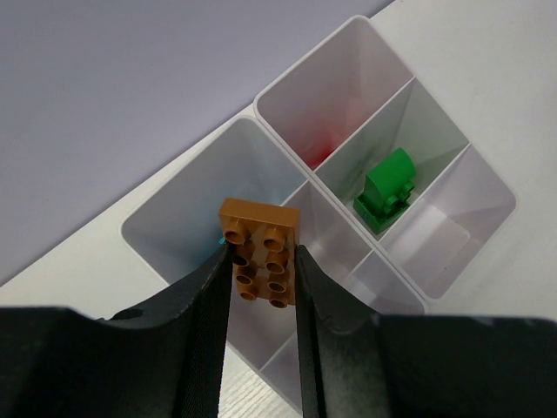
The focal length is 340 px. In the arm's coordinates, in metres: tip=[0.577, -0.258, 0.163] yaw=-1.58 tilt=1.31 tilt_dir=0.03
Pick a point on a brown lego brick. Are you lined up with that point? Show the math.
Brown lego brick: at (257, 222)
Where the gripper would land, going straight down: (263, 251)
Gap right in the picture: about 0.001 m
Gap up in the picture: about 0.006 m
Picture right, in the arm's axes = (cos(yaw), sin(yaw)) = (cos(-1.58), sin(-1.58)) = (-0.009, -1.000)
Picture up, in the arm's axes = (-sin(yaw), cos(yaw)) = (1.000, -0.009)
Move = gap right * picture right + gap up * picture up = 0.001 * (-0.009, -1.000) + 0.006 * (1.000, -0.009) = (0.006, -0.001) m
Goal = tip + move = (0.577, -0.258) + (0.006, -0.001) = (0.583, -0.259) m
Distance to move = sqrt(0.006^2 + (-0.001)^2) = 0.006 m
Lined up (within 0.02 m)? 0.006 < 0.02, so yes
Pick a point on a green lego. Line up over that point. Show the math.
Green lego: at (389, 190)
Where the gripper would land, going straight down: (263, 251)
Gap right in the picture: about 0.072 m
Gap up in the picture: about 0.066 m
Picture right, in the arm's axes = (cos(yaw), sin(yaw)) = (cos(-1.58), sin(-1.58)) = (-0.009, -1.000)
Picture up, in the arm's axes = (-sin(yaw), cos(yaw)) = (1.000, -0.009)
Move = gap right * picture right + gap up * picture up = 0.072 * (-0.009, -1.000) + 0.066 * (1.000, -0.009) = (0.065, -0.073) m
Goal = tip + move = (0.577, -0.258) + (0.065, -0.073) = (0.642, -0.331) m
Distance to move = sqrt(0.065^2 + (-0.073)^2) = 0.098 m
Lined up already (within 0.02 m)? 0.098 >= 0.02, so no
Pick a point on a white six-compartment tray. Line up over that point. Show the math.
White six-compartment tray: at (261, 106)
Where the gripper would land, going straight down: (263, 251)
Gap right in the picture: about -0.006 m
Gap up in the picture: about 0.089 m
Picture right, in the arm's axes = (cos(yaw), sin(yaw)) = (cos(-1.58), sin(-1.58)) = (-0.009, -1.000)
Picture up, in the arm's axes = (-sin(yaw), cos(yaw)) = (1.000, -0.009)
Move = gap right * picture right + gap up * picture up = -0.006 * (-0.009, -1.000) + 0.089 * (1.000, -0.009) = (0.089, 0.005) m
Goal = tip + move = (0.577, -0.258) + (0.089, 0.005) = (0.666, -0.253) m
Distance to move = sqrt(0.089^2 + 0.005^2) = 0.089 m
Lined up already (within 0.02 m)? 0.089 >= 0.02, so no
